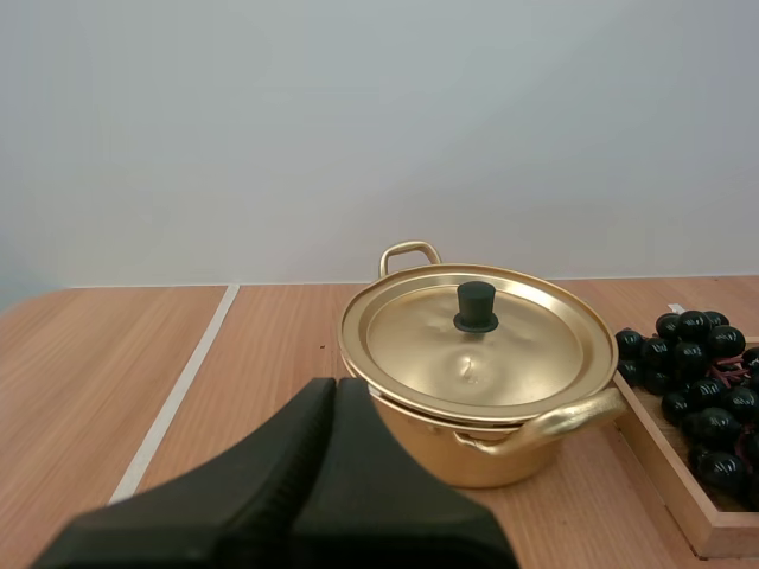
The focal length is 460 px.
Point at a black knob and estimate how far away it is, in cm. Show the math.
Position in the image: (476, 306)
Opposite edges: (472, 281), (477, 331)
Apparent size = sqrt((477 - 472)^2 + (331 - 281)^2) = 50 px
Physical size: about 3.2 cm
Distance = focal length * physical size / apparent size = 460 * 3.2 / 50 = 29.4 cm
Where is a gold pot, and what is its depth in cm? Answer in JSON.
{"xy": [469, 448], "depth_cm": 23.6}
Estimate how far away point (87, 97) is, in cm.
40.6
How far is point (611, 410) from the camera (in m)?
0.20
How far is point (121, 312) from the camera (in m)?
0.46
